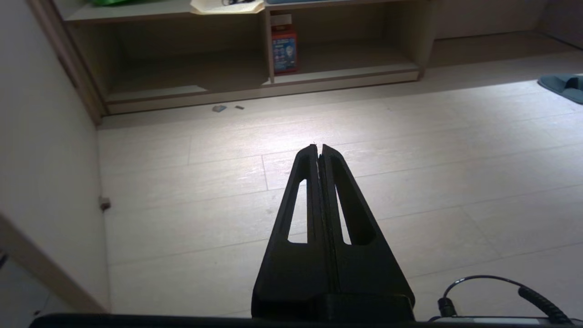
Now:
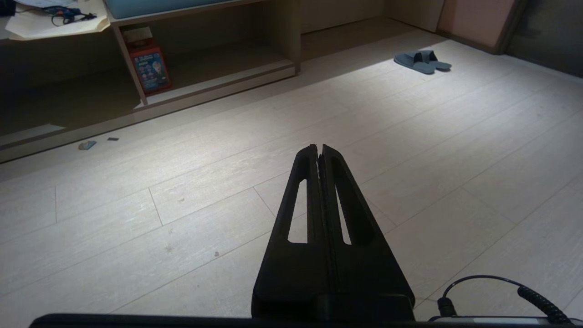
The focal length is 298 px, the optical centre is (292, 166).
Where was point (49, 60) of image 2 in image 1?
[205, 33]
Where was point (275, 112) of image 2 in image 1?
[389, 112]
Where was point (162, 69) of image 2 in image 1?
[293, 54]
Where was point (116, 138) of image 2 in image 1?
[242, 107]
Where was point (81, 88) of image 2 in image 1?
[223, 60]
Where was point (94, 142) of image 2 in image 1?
[224, 107]
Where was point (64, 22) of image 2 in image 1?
[230, 2]
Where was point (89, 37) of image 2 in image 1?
[243, 17]
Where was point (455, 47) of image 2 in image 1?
out of view
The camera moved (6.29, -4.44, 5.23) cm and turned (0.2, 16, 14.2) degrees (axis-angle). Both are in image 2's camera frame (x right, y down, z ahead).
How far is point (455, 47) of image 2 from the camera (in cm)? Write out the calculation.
In image 1: out of view, so can't triangulate
Estimated depth ≈ 197.4 cm
